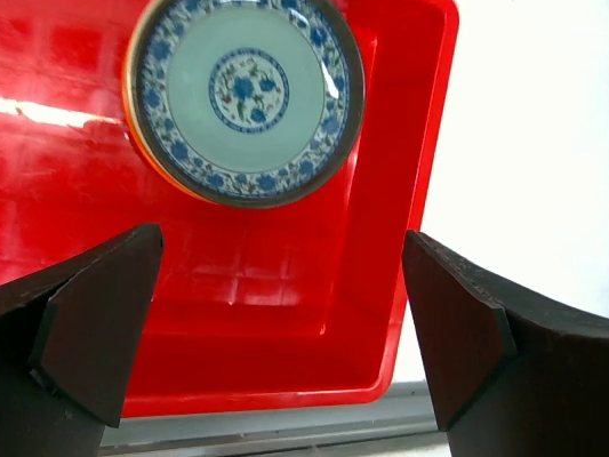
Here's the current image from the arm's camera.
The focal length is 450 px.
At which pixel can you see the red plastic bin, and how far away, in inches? [34, 91], 11 inches
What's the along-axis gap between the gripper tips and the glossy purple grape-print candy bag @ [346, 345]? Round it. no glossy purple grape-print candy bag visible
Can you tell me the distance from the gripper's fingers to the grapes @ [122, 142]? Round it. no grapes visible
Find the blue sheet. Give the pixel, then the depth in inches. not in the image
